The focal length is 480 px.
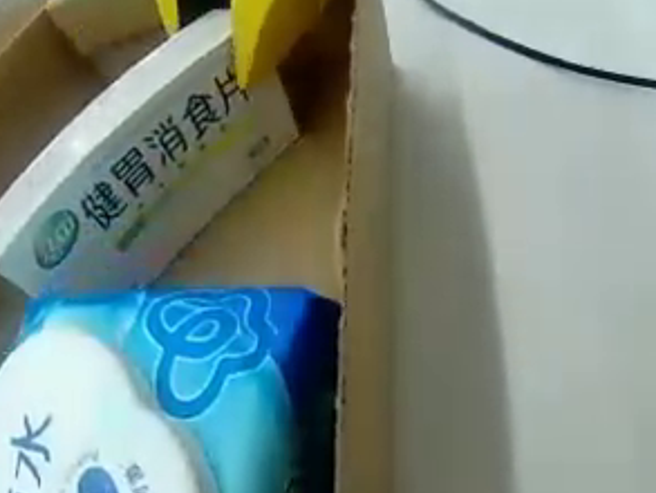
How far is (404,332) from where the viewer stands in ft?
0.466

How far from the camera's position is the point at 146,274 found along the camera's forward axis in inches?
6.29

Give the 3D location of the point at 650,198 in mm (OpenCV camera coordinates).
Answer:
(118, -25, 148)

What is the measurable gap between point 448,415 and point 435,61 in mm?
166

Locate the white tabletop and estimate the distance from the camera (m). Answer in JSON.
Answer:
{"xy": [616, 330], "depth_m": 0.125}

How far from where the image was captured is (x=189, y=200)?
161 mm

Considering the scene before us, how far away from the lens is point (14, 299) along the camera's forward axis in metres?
0.157

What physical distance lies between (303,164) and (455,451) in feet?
0.381

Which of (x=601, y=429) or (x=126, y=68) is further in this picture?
(x=126, y=68)

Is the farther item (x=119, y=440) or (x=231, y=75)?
(x=231, y=75)

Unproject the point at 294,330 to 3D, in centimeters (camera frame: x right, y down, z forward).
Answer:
(-0.7, 1.7, 9.5)

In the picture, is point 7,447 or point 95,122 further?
point 95,122

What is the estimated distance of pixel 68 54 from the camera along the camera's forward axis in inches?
7.63

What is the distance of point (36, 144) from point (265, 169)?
0.348ft

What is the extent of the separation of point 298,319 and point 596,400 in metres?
0.090

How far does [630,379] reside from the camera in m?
0.116

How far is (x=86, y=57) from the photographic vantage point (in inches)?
7.99

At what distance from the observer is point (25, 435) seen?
83mm
